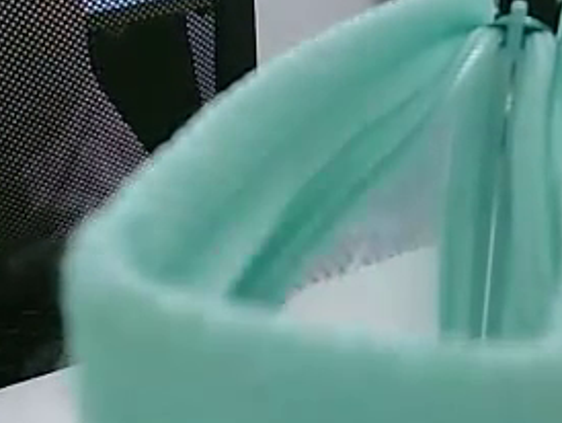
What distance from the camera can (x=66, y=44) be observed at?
2.018ft

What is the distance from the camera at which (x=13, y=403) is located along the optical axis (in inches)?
17.01

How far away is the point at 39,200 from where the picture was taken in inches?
25.67

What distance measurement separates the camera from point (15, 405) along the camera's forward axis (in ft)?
1.41

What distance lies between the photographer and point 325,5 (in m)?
2.43

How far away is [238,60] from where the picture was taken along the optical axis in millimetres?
692

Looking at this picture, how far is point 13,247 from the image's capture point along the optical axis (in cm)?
65.2

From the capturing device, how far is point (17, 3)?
584 mm

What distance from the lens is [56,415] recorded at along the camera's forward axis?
41.6cm
